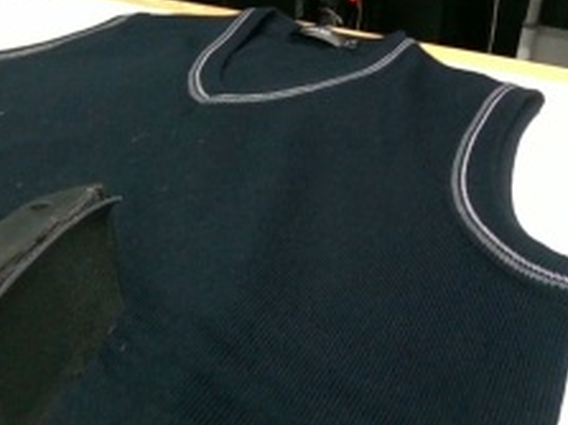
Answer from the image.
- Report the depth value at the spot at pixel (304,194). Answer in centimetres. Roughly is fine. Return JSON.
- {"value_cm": 27}
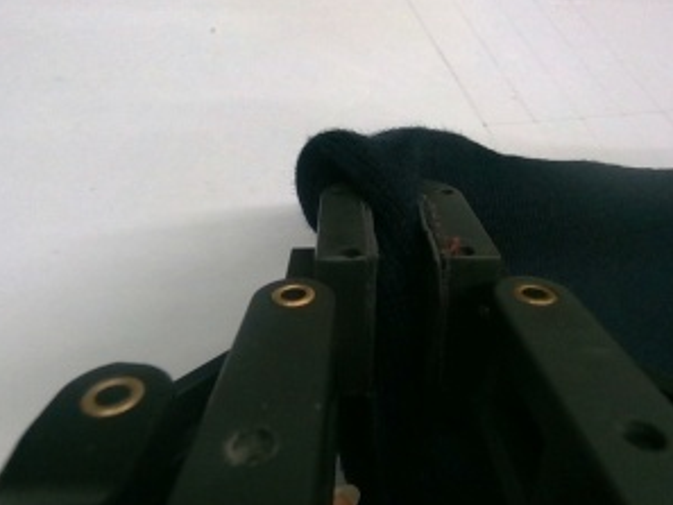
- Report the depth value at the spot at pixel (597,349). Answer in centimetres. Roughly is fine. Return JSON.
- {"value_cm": 6}
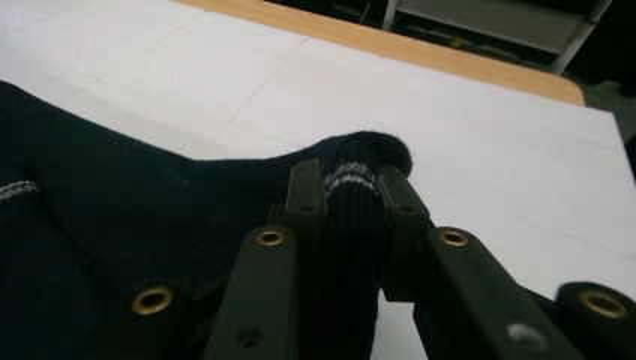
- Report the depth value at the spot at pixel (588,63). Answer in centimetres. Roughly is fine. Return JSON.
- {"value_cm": 162}
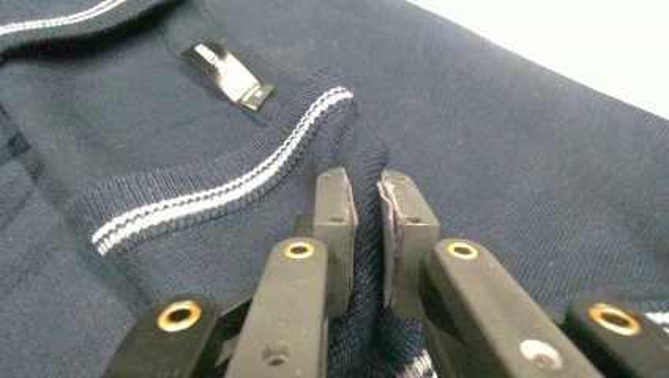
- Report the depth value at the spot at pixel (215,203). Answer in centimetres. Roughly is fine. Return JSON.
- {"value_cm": 12}
